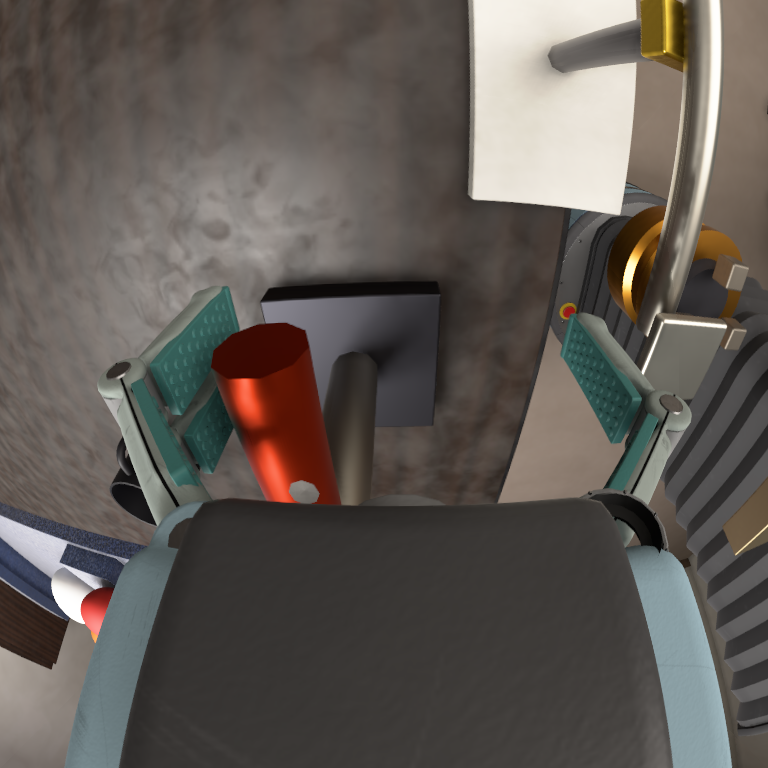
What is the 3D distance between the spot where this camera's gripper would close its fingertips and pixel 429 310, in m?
0.155

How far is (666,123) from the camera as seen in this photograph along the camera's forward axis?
26.95 inches

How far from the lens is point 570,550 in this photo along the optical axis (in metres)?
0.020

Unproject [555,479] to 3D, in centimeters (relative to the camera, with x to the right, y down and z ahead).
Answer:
(85.7, 47.7, 170.5)

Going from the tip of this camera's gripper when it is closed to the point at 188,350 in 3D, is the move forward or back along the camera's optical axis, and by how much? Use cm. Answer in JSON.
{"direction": "back", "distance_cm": 3.3}

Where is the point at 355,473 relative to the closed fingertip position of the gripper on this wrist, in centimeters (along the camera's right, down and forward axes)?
(-2.4, 7.0, 8.3)

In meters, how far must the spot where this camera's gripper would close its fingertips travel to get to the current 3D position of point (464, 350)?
0.213

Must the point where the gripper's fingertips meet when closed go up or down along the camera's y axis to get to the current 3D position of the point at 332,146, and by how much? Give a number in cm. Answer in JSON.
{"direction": "up", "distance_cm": 14.8}

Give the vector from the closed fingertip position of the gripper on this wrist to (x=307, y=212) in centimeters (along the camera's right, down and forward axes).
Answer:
(-6.4, -11.0, 12.5)

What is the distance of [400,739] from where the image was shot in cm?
1.2

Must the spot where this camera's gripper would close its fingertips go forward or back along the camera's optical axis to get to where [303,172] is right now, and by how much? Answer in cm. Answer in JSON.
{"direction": "forward", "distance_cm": 10.5}

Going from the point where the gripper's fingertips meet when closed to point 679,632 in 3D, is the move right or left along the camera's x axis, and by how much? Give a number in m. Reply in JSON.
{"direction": "right", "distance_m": 0.028}

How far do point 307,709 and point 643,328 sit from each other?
17.1 centimetres

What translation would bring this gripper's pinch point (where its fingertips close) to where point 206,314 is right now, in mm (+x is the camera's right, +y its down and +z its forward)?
(-62, -4, -24)

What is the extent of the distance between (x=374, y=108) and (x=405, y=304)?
0.147 metres

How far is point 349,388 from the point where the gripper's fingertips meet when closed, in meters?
0.143

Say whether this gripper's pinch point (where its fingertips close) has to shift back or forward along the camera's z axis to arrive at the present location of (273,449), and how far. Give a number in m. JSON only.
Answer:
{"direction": "back", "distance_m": 0.030}

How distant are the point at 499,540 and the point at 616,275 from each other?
31.1cm

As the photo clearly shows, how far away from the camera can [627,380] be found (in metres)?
0.091

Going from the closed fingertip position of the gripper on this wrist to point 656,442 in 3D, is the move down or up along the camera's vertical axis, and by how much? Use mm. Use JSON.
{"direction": "down", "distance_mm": 32}
